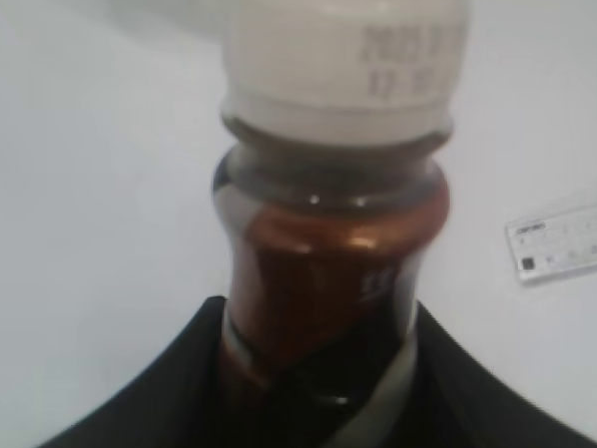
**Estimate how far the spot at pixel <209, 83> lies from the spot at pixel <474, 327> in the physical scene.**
Roughly 160 millimeters in a straight line.

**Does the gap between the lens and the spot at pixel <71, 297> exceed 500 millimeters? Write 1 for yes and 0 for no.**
0

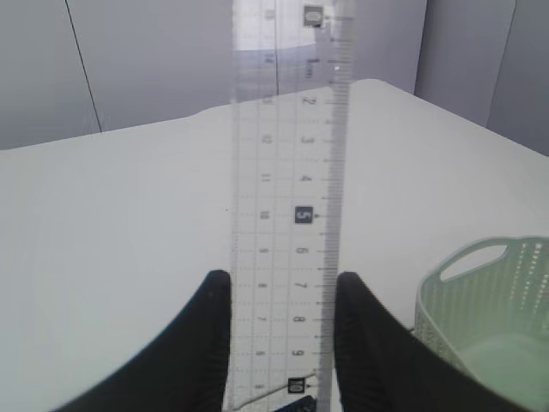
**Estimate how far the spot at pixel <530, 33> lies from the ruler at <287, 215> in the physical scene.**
Roughly 932 millimeters in a straight line.

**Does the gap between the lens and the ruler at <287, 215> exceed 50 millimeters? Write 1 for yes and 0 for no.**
1

